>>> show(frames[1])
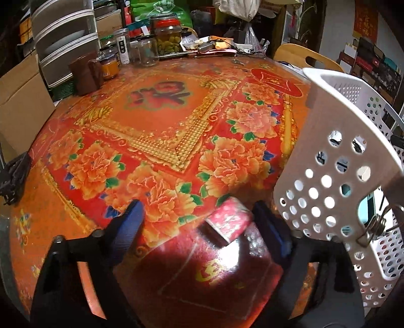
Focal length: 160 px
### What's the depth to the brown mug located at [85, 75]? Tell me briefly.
31.3 cm, roughly.

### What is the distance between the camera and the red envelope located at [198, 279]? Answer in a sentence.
I'd say 11.5 cm.

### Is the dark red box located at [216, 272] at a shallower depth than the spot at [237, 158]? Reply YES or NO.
YES.

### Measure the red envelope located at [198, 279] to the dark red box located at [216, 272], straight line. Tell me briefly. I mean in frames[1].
Around 2.0 cm, point to point.

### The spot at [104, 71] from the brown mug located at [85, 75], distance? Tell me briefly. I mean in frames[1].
approx 7.8 cm

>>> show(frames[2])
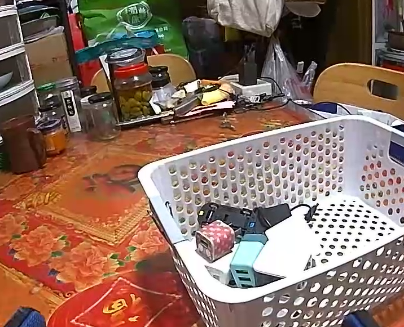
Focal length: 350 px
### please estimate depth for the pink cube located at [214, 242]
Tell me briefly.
Depth: 38.2 cm.

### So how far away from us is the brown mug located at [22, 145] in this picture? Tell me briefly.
74.7 cm.

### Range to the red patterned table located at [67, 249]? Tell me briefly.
Roughly 49.3 cm.

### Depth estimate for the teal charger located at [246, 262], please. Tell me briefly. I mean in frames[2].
Looks like 34.9 cm.

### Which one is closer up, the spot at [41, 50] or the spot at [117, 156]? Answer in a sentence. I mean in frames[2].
That would be the spot at [117, 156].

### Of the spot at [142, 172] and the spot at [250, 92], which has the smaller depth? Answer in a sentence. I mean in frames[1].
The spot at [142, 172] is the nearer one.

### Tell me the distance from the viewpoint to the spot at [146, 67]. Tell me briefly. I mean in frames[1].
Roughly 44.7 cm.

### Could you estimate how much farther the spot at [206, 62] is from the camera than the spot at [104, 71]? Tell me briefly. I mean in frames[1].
by 8.4 cm

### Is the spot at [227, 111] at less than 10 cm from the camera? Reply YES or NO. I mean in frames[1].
NO.

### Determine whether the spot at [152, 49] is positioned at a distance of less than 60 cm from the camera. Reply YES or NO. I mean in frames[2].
NO.

